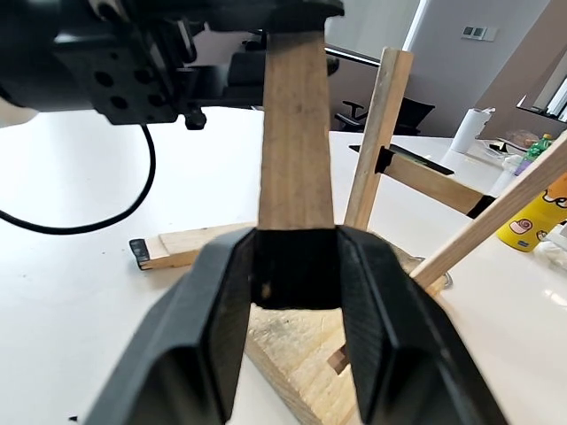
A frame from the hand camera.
Which has the larger depth value, pixel (510, 335) or the leg at pixel (296, 133)?
=> pixel (510, 335)
Is pixel (170, 59) less than 30 cm from the camera?
=> Yes
Not the pixel distance, the real one: how far is pixel (275, 356) from the leg at pixel (296, 133), in cm? Number only.
=> 15.7
Is pixel (380, 127) out past 19 cm from the camera?
=> Yes
Depth of pixel (146, 96) from the viewer, in cm? Number only.
=> 11.0
Please report the distance between the lens and pixel (73, 21). Give it in cm. Number only.
=> 9.4
closest to cam between pixel (171, 243) and pixel (275, 356)?
=> pixel (275, 356)
Kindly provide the distance between pixel (170, 59) and pixel (380, 127). Give it in cm. Number only.
=> 22.0
